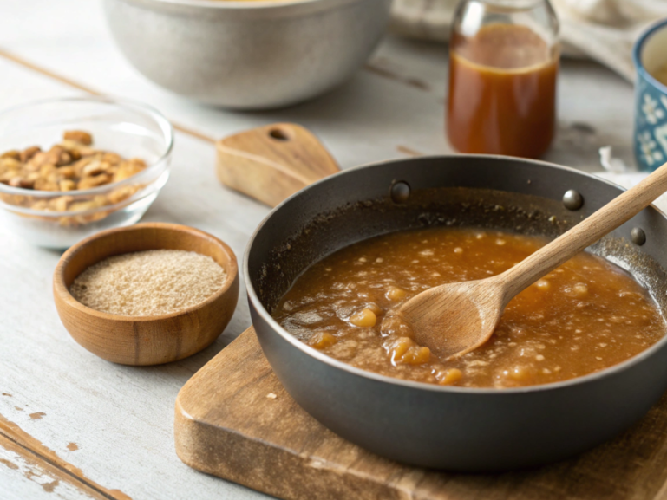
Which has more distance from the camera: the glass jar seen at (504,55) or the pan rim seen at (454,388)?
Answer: The glass jar is further.
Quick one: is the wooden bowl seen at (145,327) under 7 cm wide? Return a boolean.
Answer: False
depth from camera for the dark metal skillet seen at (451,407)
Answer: About 0.664 m from the camera.
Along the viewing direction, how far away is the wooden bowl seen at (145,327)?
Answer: Its depth is about 0.771 m.
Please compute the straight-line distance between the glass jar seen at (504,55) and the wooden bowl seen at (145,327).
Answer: Best guess: 0.321 m.
